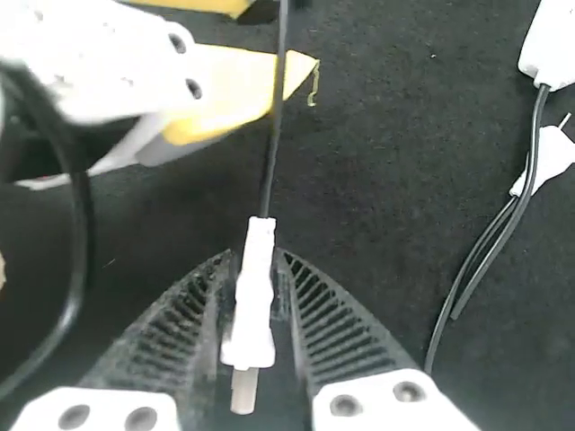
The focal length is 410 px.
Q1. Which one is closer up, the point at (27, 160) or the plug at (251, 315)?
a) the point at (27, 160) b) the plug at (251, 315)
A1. a

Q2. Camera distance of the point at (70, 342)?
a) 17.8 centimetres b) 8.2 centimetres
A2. a

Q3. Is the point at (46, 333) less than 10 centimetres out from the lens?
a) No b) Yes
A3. a

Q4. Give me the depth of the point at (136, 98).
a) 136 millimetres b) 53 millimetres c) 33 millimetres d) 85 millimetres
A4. d

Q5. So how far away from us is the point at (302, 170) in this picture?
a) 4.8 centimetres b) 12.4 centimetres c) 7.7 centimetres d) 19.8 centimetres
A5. d

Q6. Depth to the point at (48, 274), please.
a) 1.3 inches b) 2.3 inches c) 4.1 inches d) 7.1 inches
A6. d

